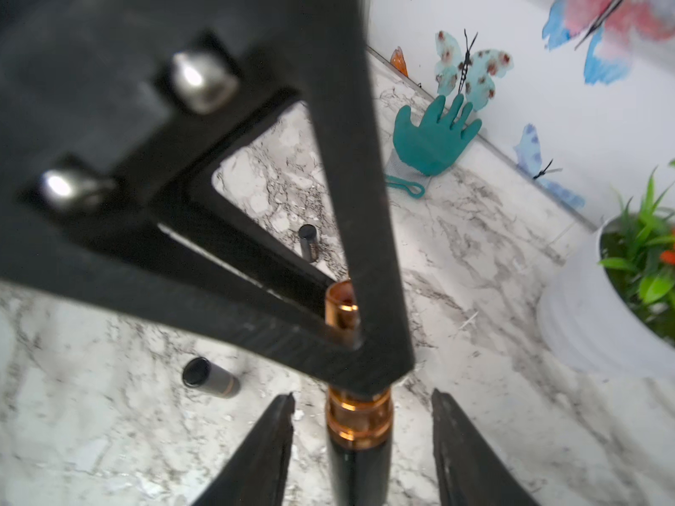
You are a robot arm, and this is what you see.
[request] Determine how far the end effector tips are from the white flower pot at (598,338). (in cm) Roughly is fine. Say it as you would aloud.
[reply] twenty-five centimetres
